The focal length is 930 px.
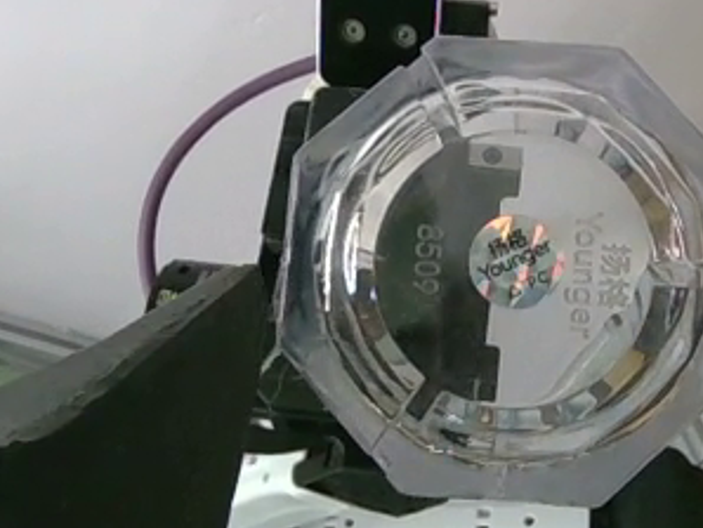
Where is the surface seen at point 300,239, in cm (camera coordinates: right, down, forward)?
(-0.8, -0.4, 15.6)

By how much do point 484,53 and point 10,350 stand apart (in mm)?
676

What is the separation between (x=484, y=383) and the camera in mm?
153

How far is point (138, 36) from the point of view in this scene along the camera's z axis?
0.660 metres

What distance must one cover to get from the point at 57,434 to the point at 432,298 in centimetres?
7.2

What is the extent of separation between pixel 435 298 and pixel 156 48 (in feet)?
1.815

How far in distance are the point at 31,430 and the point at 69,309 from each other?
0.703 m

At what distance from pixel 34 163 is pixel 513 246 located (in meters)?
0.612

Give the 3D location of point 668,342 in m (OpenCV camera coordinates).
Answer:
(0.053, 0.014, 0.148)

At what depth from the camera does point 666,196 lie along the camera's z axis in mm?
146

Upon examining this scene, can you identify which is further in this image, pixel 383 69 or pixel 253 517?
pixel 253 517

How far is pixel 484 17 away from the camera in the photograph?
1.118ft

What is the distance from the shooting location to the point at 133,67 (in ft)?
2.200

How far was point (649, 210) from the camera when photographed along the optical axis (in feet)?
0.485

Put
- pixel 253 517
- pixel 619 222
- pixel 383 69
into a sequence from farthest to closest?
pixel 253 517 > pixel 383 69 > pixel 619 222

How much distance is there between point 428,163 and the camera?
0.503ft

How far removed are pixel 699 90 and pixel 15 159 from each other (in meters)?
0.513

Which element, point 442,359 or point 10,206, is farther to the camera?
point 10,206

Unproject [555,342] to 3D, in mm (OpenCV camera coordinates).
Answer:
(34, 14, 152)

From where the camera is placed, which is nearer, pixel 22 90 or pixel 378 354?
pixel 378 354

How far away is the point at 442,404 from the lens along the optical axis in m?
0.153

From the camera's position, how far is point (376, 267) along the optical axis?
0.504 ft

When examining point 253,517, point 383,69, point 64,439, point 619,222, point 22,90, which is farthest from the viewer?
point 22,90
